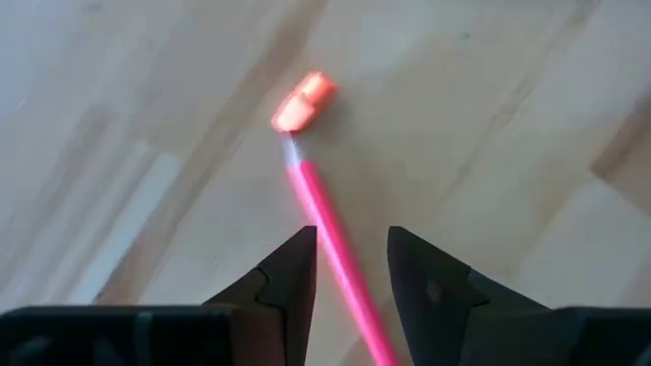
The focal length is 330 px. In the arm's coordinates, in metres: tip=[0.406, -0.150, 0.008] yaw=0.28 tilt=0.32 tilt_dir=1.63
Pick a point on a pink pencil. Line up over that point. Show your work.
Pink pencil: pixel (301, 168)
Where the gripper would land: (350, 232)
Gap right in the image ≈ -0.019 m
Gap up in the image ≈ 0.025 m
Image right, in the arm's axes = (cos(yaw), sin(yaw)) = (cos(0.28), sin(0.28)) = (0.961, 0.276)
Image up, in the arm's axes = (-sin(yaw), cos(yaw)) = (-0.276, 0.961)
Move = gap right × image right + gap up × image up = -0.019 × (0.961, 0.276) + 0.025 × (-0.276, 0.961) = (-0.025, 0.019) m
Goal = tip + move = (0.406, -0.150) + (-0.025, 0.019) = (0.381, -0.131) m
Distance to move = √((-0.025)² + 0.019²) = 0.031 m
Already lined up (within 0.02 m)? 0.031 ≥ 0.02, so no
